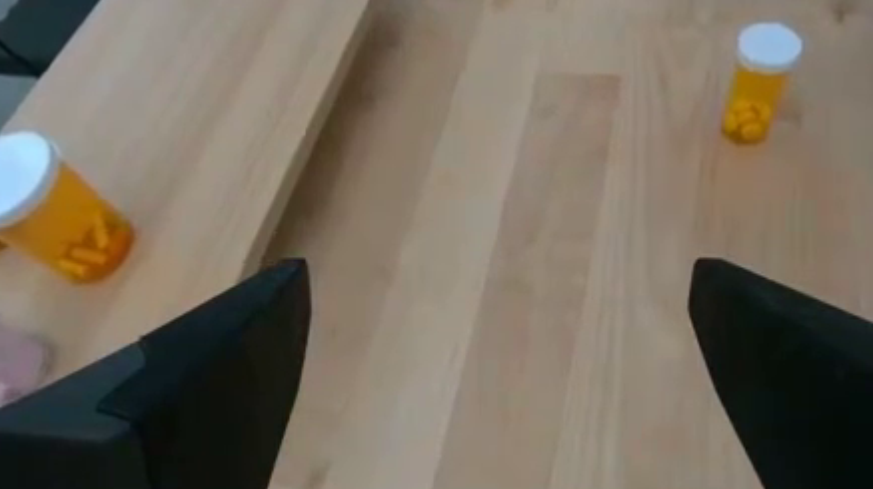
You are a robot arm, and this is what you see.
**If a divider were set up midway between the white cap at pixel (4, 176) and the small orange bottle at pixel (768, 44), which compartment would the small orange bottle at pixel (768, 44) end up in, from the camera's view: left or right?
Options: left | right**
right

**From the camera's view, the space between the small orange bottle at pixel (768, 44) and the white cap at pixel (4, 176) lies on which side of the white cap at pixel (4, 176), left or right?
Options: right | left**
right

**Which of the white cap at pixel (4, 176) or the small orange bottle at pixel (768, 44) has the larger y coordinate if y increases upward in the image?
Options: the white cap | the small orange bottle**
the small orange bottle

